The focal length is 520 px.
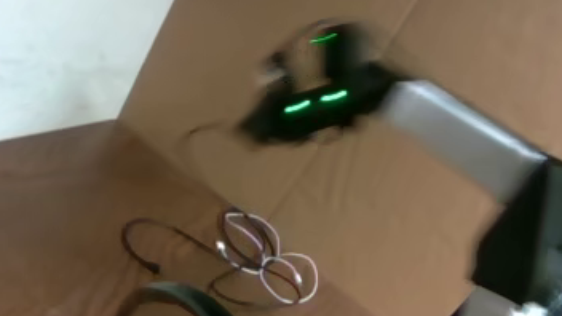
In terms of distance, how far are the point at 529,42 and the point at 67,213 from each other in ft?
2.666

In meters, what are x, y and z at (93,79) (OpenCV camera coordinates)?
(-0.363, -0.152, 1.002)

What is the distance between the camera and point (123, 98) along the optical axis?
3.784 feet

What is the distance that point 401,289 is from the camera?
106.2cm

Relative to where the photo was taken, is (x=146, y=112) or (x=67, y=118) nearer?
(x=67, y=118)

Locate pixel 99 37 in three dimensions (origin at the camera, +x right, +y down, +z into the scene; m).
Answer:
(-0.325, -0.215, 0.931)

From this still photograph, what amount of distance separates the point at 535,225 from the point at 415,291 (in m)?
0.631

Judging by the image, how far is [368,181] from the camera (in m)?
1.028

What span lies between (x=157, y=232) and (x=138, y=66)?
408mm

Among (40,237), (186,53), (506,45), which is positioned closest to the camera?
(40,237)

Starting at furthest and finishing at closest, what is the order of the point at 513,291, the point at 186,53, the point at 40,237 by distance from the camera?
the point at 186,53 > the point at 40,237 > the point at 513,291

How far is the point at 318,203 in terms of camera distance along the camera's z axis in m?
1.067

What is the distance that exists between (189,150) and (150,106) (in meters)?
0.130

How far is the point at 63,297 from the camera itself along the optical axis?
2.149 ft

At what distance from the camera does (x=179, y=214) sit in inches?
39.06

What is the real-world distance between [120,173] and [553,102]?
795 mm

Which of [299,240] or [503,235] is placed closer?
[503,235]

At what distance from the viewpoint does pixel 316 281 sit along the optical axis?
1068 millimetres

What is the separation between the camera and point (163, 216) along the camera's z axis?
0.957 meters

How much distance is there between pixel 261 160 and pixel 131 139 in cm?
29.7

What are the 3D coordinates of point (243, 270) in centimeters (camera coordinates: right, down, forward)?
(-7.0, 20.9, 95.3)

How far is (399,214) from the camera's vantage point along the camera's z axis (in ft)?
3.365

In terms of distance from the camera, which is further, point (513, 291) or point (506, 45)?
point (506, 45)
